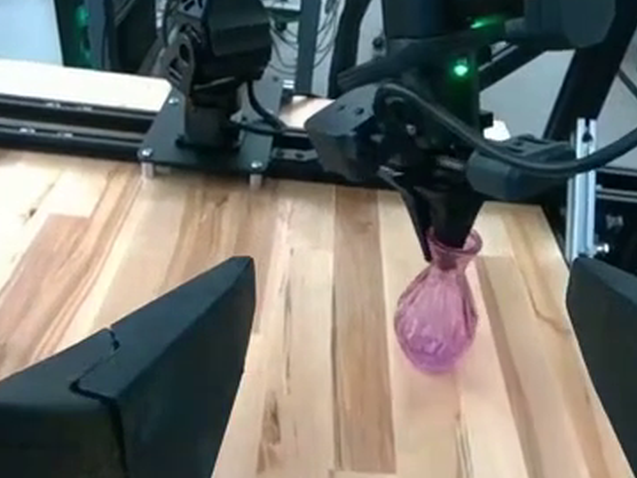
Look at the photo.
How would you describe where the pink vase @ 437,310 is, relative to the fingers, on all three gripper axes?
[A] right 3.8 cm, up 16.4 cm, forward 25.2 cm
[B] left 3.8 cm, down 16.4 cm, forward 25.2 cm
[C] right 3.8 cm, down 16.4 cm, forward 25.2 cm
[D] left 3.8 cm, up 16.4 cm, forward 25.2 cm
C
